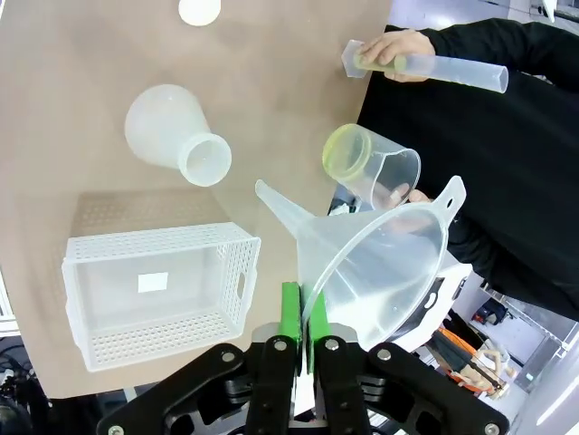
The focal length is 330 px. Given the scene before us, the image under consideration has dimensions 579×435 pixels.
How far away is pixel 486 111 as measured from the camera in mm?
458

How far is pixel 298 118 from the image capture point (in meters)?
0.513

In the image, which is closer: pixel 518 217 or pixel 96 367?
pixel 96 367

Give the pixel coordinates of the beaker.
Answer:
(375, 169)

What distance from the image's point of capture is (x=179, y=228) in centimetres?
47.5

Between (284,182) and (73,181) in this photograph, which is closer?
(73,181)

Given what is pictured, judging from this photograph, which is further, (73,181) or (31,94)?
(73,181)

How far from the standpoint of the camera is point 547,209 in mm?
405

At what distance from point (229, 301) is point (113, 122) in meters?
0.366

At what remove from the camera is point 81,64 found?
0.960 ft

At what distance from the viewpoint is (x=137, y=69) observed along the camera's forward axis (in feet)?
1.105

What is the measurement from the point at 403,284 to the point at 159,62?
1.209 feet

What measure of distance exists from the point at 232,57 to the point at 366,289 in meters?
0.363

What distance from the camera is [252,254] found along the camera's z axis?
49.9 centimetres

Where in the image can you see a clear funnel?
(380, 272)

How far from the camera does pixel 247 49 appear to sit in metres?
0.407

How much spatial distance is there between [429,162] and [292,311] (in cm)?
51.2

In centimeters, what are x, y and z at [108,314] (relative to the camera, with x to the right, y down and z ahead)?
(-30.2, 15.0, 46.4)

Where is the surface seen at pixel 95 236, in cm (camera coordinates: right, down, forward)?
(-27.2, 1.9, 39.6)
